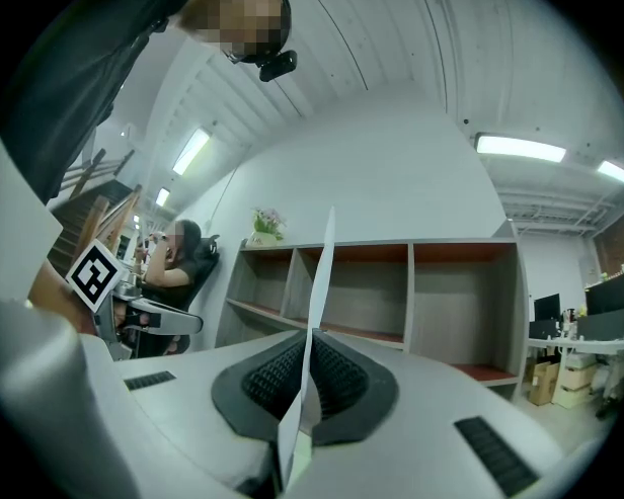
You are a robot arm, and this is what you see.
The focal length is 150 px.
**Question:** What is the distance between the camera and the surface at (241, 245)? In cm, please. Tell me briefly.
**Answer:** Along the camera's viewing axis, the surface at (241, 245) is 64.1 cm out.

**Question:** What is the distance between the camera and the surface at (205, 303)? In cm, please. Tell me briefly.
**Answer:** Along the camera's viewing axis, the surface at (205, 303) is 90.7 cm out.

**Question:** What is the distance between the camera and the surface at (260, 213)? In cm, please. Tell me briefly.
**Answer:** Along the camera's viewing axis, the surface at (260, 213) is 61.1 cm out.

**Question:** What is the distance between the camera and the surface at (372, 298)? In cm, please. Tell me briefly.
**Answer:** Along the camera's viewing axis, the surface at (372, 298) is 42.6 cm out.

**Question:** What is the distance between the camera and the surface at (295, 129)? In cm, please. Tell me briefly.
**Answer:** Along the camera's viewing axis, the surface at (295, 129) is 130.2 cm out.

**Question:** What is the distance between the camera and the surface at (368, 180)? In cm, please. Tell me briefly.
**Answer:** Along the camera's viewing axis, the surface at (368, 180) is 60.3 cm out.

